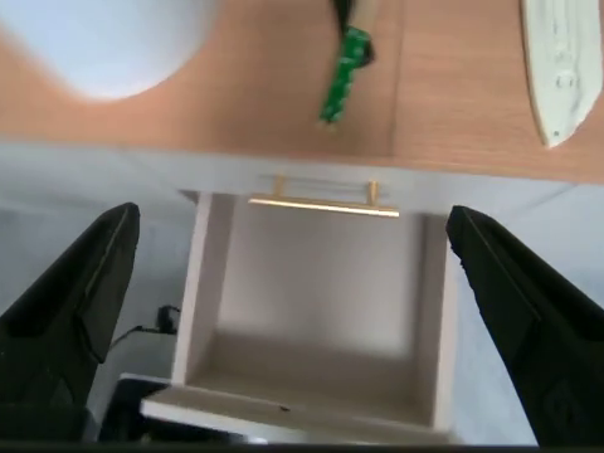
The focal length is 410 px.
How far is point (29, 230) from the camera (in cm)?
117.0
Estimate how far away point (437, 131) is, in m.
0.291
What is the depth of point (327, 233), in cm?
69.3
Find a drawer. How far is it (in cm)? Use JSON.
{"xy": [316, 329], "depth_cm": 67.0}
